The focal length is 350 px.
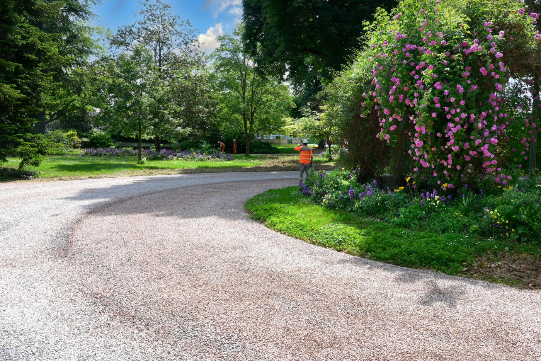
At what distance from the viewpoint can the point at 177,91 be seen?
26.8 meters

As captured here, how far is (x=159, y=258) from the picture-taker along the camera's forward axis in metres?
4.77

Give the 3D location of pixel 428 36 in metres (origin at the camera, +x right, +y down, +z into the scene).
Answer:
(2.88, -2.62, 6.30)

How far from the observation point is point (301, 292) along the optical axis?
3754 millimetres

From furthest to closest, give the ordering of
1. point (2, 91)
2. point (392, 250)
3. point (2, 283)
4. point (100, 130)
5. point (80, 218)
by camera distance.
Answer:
1. point (100, 130)
2. point (2, 91)
3. point (80, 218)
4. point (392, 250)
5. point (2, 283)

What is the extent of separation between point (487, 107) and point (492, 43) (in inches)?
43.0

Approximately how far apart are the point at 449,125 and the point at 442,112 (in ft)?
1.41

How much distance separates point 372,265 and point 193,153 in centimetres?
2015

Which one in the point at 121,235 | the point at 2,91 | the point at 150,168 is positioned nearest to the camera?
the point at 121,235

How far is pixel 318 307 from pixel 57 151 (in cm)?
1333

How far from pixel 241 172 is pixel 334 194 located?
9.36 metres

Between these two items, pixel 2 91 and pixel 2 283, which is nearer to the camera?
pixel 2 283

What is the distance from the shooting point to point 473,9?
6.69 meters

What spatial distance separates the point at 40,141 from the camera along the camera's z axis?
1258 centimetres

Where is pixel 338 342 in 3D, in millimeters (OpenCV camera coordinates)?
(555, 1323, 2826)

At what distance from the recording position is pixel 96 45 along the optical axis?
77.6 ft

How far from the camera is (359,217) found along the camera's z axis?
669cm

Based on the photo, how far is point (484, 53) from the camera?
20.2ft

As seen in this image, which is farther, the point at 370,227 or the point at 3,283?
the point at 370,227

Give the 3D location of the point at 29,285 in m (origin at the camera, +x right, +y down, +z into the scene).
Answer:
(-2.70, 1.17, 3.88)

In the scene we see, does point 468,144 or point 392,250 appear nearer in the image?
point 392,250

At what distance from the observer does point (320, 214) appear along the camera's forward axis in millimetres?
7105

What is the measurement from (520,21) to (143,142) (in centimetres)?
3603
